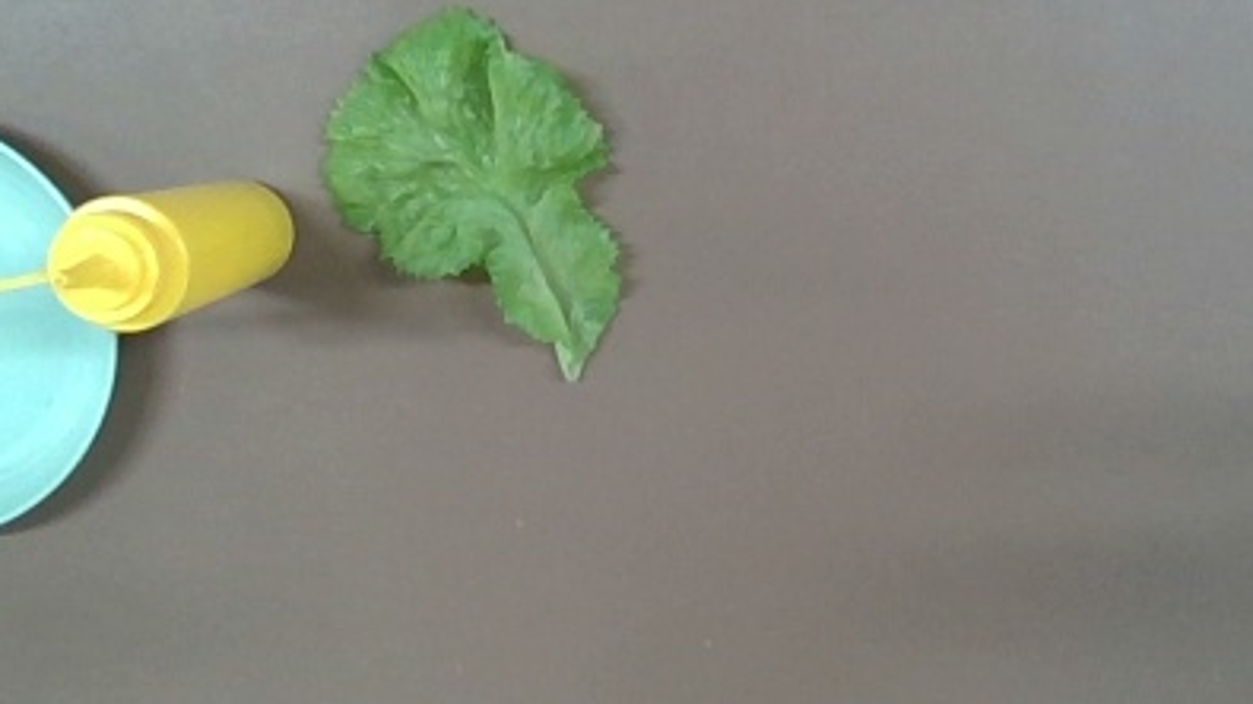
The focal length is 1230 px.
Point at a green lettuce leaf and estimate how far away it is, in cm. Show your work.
Location: (464, 144)
Edge pixels: (354, 88), (616, 255)
Apparent size = √((616 - 354)² + (255 - 88)²) = 311 px
Physical size ≈ 13.9 cm
Distance = focal length · physical size / apparent size = 1230 · 13.9 / 311 = 55.0 cm
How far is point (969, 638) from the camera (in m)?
0.59
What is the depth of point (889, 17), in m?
0.55
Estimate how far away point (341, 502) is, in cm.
58.1
